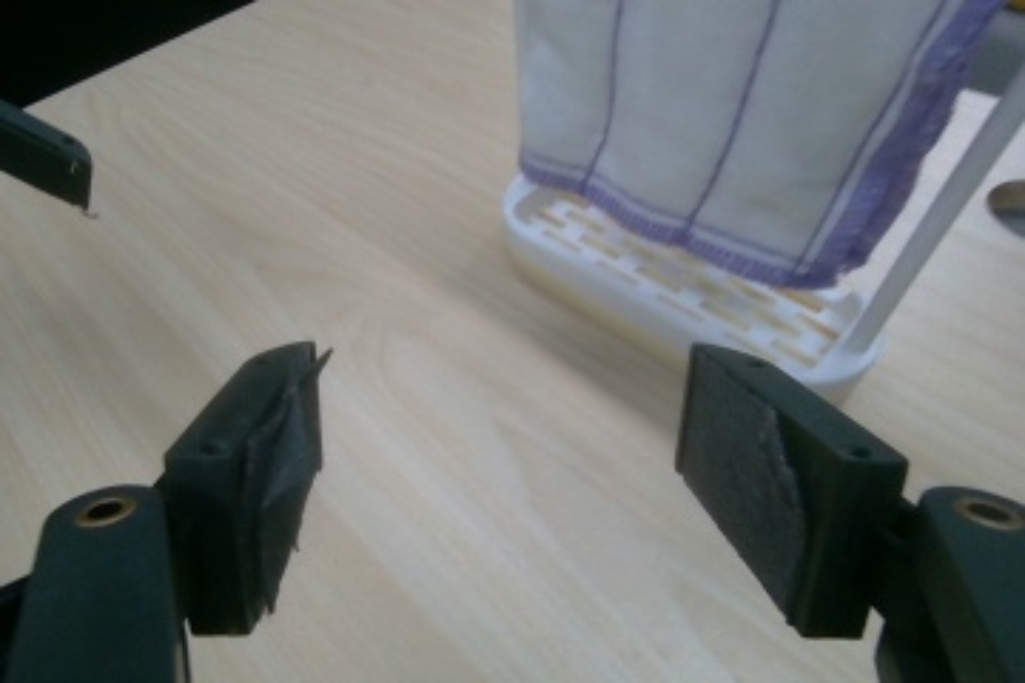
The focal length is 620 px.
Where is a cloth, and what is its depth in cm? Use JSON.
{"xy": [736, 120], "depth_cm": 17.5}
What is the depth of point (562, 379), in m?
0.257
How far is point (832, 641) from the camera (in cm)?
18.7
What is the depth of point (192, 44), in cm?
48.6
